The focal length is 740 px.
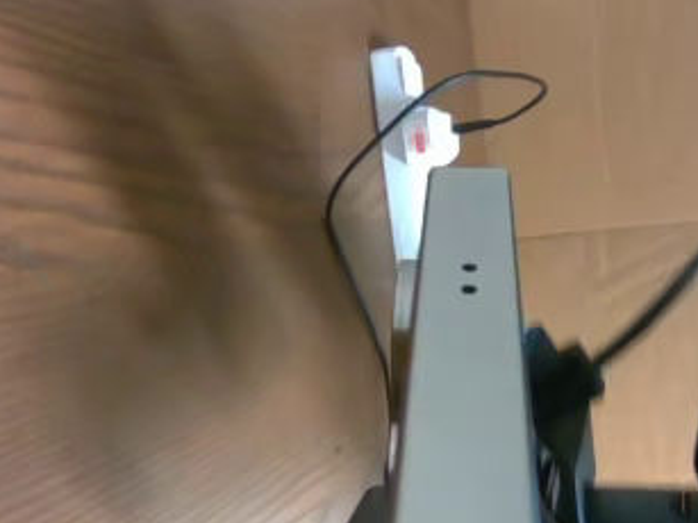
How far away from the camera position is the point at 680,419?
3.127ft

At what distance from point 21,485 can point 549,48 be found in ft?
2.96

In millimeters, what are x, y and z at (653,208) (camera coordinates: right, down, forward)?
(414, -73, 955)

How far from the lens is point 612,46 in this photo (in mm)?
965

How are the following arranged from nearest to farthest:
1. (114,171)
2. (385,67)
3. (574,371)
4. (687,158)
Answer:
(574,371) → (114,171) → (385,67) → (687,158)

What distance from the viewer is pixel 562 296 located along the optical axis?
1016 mm

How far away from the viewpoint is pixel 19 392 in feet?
0.94

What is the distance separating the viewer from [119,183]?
343 millimetres

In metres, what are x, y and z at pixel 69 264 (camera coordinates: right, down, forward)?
(-0.108, 0.001, 0.311)

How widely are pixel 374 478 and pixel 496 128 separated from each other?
617mm

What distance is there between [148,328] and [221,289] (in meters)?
0.06

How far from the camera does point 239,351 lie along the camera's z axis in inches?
16.53

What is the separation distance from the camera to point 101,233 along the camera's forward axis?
1.083ft

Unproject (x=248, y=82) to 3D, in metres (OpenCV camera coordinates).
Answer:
(-0.057, -0.106, 0.453)

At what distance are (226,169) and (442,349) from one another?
1.123 feet

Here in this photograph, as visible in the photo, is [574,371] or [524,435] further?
[574,371]

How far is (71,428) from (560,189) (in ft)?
2.72

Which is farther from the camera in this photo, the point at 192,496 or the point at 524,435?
the point at 192,496

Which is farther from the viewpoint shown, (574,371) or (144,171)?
(144,171)

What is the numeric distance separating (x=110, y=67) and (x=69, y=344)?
12.3 cm

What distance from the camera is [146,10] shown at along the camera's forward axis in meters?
0.37

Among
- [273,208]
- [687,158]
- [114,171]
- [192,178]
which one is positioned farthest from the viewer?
[687,158]

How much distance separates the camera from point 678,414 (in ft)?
3.13
